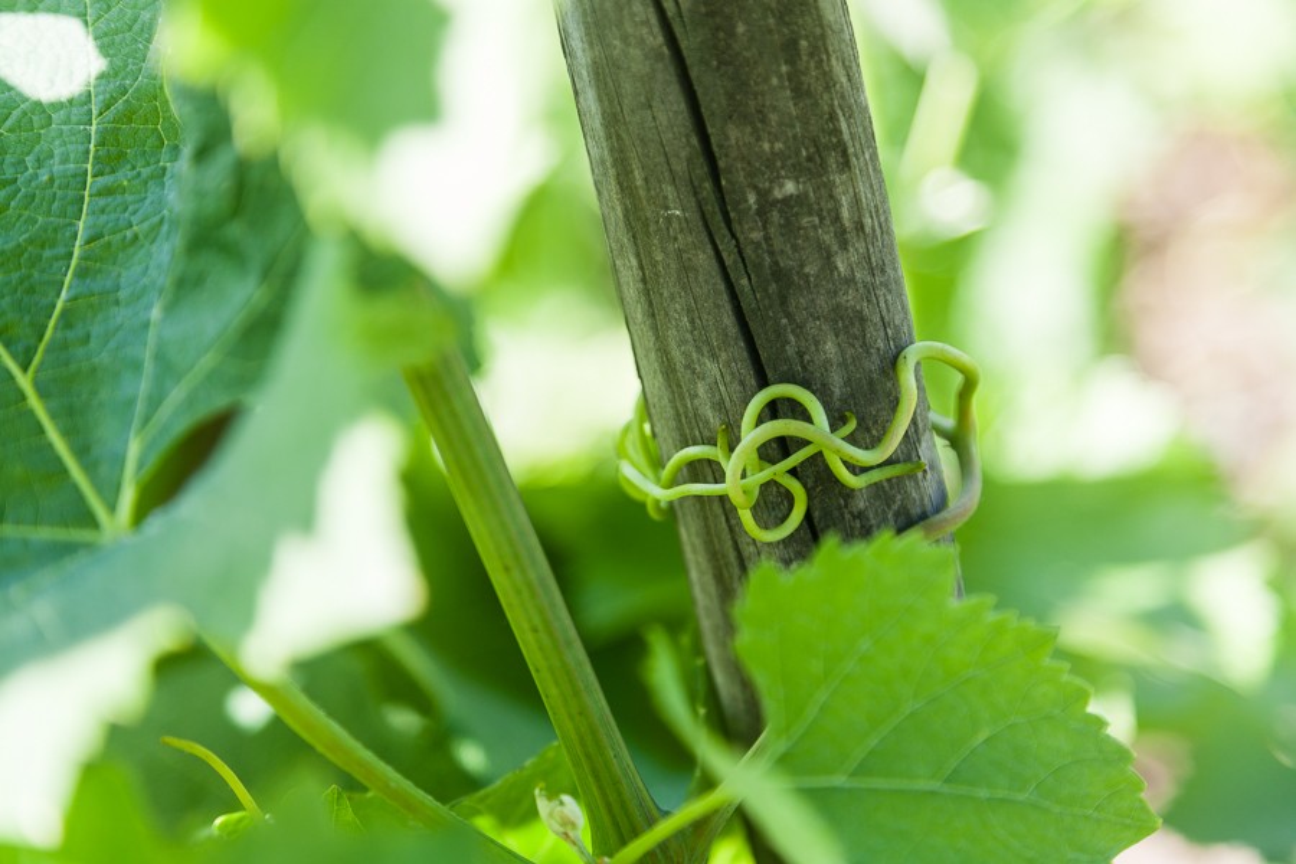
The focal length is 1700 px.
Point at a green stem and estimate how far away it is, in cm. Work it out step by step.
Location: (221, 771)
Endpoints: (164, 735), (264, 812)
Size in the image = √((264 − 164)² + (812 − 735)²) = 126 px
Real size ≈ 2.7 cm
Distance from the camera = focal length × real size / size in the image = 1700 × 2.7 / 126 = 36.4 cm
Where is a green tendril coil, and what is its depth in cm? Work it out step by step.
Location: (818, 439)
Endpoints: (619, 474), (974, 428)
Size in the image = √((974 − 619)² + (474 − 428)²) = 358 px
Real size ≈ 7.2 cm
Distance from the camera = focal length × real size / size in the image = 1700 × 7.2 / 358 = 34.2 cm
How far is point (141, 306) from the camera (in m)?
0.388
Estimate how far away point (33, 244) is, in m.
0.369
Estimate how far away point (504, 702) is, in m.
0.483
